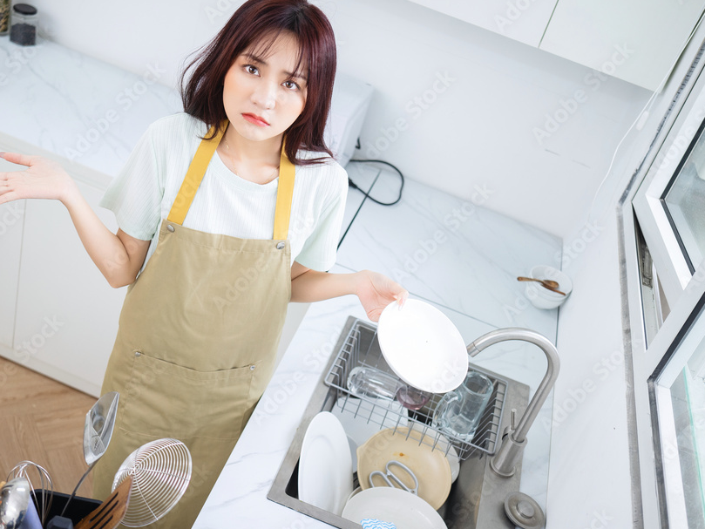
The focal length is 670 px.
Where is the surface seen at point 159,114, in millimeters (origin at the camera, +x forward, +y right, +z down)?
(2029, -590, -459)

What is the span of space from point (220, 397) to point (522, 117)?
125cm

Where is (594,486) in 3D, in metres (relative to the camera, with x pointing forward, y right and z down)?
(1.05, 0.38, 0.35)

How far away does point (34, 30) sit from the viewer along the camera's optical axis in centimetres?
213

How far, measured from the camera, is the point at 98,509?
728 mm

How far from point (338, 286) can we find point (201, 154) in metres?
0.36

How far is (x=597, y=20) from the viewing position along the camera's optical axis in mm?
1604

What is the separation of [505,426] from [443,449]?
5.4 inches

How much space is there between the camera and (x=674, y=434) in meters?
0.93

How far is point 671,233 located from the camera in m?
1.26

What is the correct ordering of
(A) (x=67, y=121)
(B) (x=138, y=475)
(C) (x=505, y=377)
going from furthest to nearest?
(A) (x=67, y=121)
(C) (x=505, y=377)
(B) (x=138, y=475)

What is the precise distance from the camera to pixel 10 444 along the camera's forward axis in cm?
195

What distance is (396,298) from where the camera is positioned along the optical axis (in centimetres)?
121

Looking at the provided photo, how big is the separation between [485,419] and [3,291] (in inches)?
59.5

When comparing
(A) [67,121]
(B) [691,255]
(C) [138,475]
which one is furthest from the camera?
(A) [67,121]

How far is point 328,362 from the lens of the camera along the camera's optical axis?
143 cm

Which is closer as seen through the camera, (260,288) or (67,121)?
(260,288)

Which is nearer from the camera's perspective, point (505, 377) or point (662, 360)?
point (662, 360)

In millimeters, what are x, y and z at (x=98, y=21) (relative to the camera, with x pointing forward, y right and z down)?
(2133, -818, -784)

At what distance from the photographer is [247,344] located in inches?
50.7

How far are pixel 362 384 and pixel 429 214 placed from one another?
2.69 ft

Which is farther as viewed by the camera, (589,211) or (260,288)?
(589,211)

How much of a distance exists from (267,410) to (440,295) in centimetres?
65
